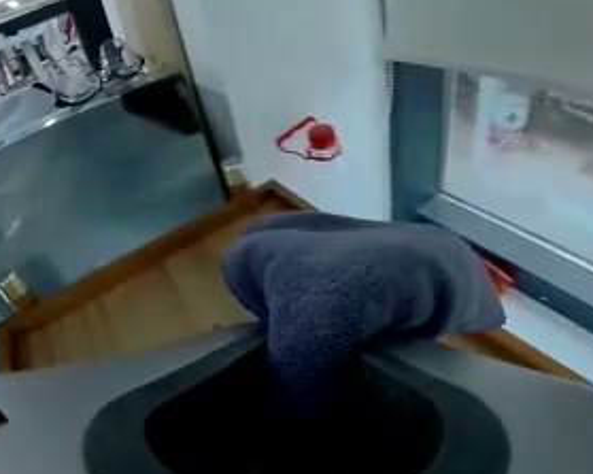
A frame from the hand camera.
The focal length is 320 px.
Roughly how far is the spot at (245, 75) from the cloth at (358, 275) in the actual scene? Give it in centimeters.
I get 28.2 centimeters.
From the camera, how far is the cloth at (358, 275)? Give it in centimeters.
Around 9.5 centimeters.
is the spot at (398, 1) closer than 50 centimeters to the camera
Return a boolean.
True
